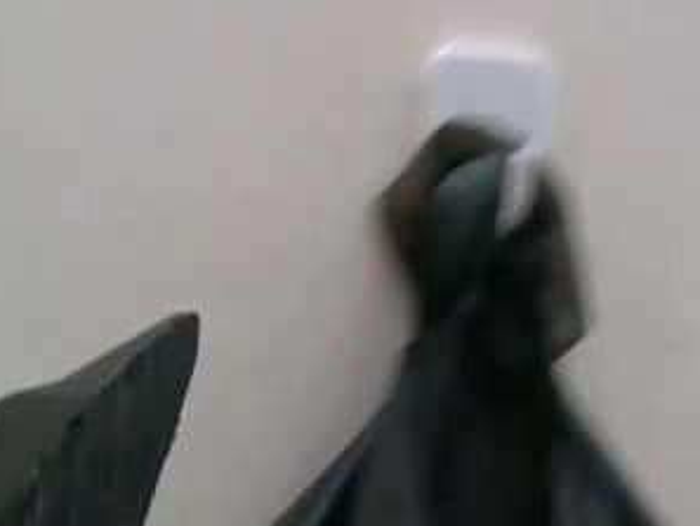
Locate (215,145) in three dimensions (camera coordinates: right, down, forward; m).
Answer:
(-0.044, -0.030, 0.269)

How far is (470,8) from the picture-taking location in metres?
0.279

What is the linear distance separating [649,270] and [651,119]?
4.7 centimetres

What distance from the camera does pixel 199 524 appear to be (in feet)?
0.943

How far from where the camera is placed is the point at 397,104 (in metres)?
0.279

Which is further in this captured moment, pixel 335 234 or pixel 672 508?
pixel 672 508

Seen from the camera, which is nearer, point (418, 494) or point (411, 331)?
point (418, 494)

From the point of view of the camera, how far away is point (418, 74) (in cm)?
27.9

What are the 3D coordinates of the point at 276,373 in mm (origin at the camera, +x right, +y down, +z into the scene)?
(-26, 31, 285)

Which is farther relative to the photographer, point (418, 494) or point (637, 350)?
point (637, 350)

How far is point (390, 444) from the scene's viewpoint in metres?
0.250

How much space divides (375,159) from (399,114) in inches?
0.58

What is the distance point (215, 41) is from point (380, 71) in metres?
0.057

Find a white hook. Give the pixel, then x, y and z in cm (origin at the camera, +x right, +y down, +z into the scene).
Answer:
[493, 93], at (5.5, -4.7, 28.5)

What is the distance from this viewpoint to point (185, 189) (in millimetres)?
269

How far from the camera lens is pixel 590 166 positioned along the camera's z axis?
298 mm

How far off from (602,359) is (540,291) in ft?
0.249

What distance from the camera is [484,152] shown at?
0.265 meters
